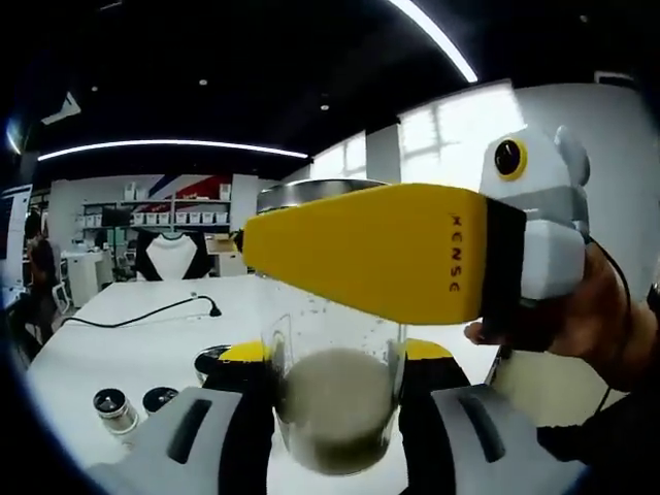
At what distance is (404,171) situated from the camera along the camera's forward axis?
257.0 cm

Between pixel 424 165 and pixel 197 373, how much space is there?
2.716 m

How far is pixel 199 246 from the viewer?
1.063 metres

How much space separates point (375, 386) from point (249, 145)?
12.985 ft

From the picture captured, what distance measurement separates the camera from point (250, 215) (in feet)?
16.058

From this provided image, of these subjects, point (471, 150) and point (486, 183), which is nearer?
point (486, 183)

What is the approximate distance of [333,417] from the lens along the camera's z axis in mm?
68

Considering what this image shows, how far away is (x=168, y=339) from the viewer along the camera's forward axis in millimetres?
332

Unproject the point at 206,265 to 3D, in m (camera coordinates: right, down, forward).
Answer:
(-0.724, 0.111, 1.055)

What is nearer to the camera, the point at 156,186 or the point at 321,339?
the point at 321,339

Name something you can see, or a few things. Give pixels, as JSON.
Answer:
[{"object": "dark lid", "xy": [211, 361]}, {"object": "black cable", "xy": [144, 315]}, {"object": "worktop", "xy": [124, 345]}]

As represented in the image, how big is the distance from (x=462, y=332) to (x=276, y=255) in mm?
503

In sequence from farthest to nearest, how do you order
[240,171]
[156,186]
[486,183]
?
[240,171] → [156,186] → [486,183]

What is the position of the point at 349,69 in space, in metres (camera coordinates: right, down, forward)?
(0.145, -2.012, 1.877)

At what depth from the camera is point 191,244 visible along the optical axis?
3.395 ft

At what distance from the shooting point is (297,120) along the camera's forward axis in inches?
119.34

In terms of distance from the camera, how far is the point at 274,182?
5374 mm

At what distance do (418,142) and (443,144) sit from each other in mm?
373
